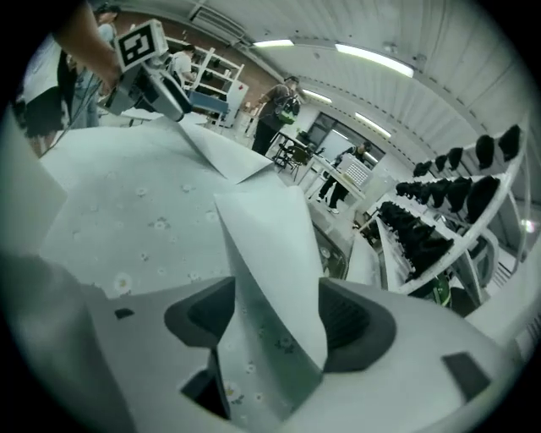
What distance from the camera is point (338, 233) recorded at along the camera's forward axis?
6.870ft

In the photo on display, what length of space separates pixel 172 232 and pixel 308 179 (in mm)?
3841

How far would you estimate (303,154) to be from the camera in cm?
242.4

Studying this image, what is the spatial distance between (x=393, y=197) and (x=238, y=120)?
242.38 inches

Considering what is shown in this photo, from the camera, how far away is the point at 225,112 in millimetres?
2026

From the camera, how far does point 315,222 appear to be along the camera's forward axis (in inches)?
75.59

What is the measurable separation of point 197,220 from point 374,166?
5.71 metres

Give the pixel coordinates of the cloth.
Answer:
(270, 253)

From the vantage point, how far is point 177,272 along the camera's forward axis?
11.6 cm

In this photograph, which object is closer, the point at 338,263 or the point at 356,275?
the point at 338,263

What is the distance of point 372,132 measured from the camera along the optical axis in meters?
3.73

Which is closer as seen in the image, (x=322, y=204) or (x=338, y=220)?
(x=338, y=220)

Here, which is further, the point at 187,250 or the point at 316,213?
the point at 316,213

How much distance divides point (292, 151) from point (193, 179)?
2.86 metres

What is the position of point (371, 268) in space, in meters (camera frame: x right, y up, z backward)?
(1.364, -0.754, -1.482)

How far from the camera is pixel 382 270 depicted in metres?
1.61

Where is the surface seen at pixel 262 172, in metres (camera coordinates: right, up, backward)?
(-0.044, 0.144, -0.418)

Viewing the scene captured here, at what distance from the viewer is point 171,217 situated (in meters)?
0.15
